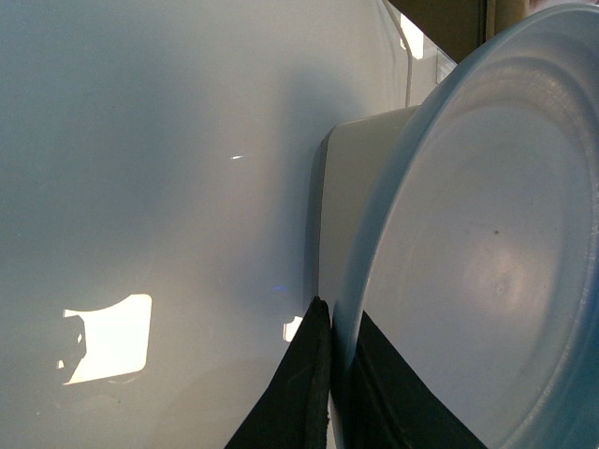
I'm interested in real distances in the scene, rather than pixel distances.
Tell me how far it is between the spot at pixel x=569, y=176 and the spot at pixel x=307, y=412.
16.3 cm

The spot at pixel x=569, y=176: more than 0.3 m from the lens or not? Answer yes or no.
No

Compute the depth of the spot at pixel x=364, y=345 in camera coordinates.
7.9 cm

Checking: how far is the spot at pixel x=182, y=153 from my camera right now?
33.6 cm

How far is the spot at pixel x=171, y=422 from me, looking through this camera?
32.5 cm

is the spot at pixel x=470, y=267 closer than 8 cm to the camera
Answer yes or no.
No

